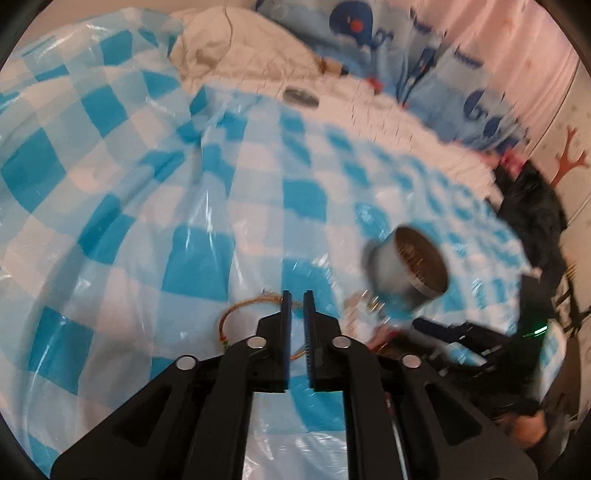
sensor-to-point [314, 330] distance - 8.8 centimetres
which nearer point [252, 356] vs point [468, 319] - point [252, 356]
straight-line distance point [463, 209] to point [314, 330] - 58.5 centimetres
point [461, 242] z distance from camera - 36.6 centimetres
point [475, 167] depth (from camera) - 75.3 centimetres
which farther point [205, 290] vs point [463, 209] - point [463, 209]
